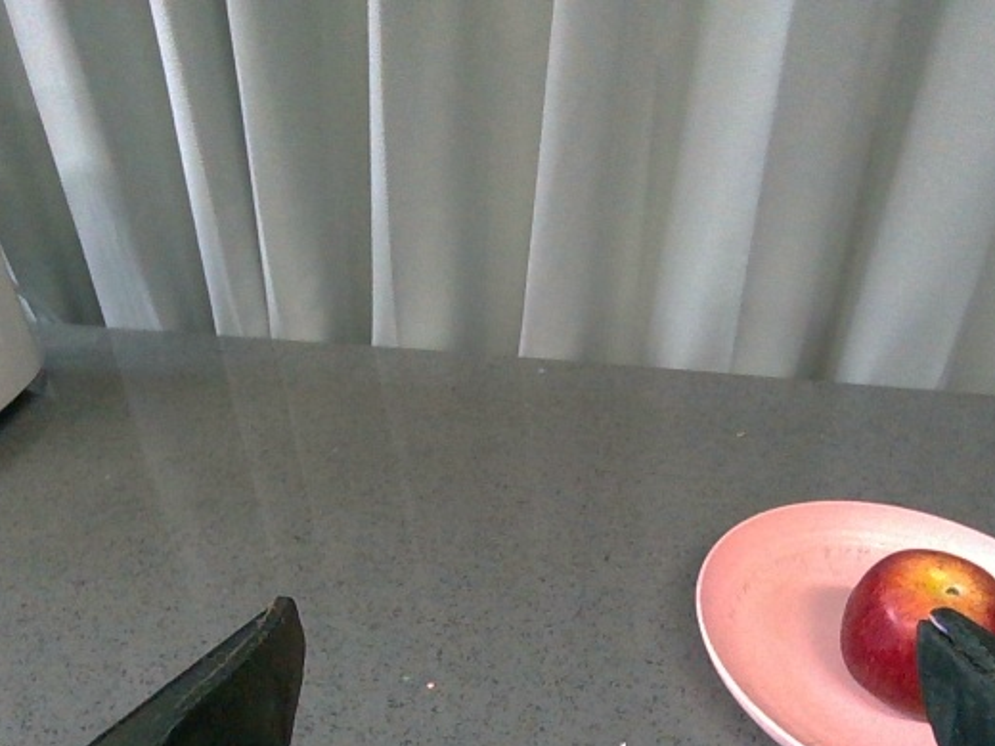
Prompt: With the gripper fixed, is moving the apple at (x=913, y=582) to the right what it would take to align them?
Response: no

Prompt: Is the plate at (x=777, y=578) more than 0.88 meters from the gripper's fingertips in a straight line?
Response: no

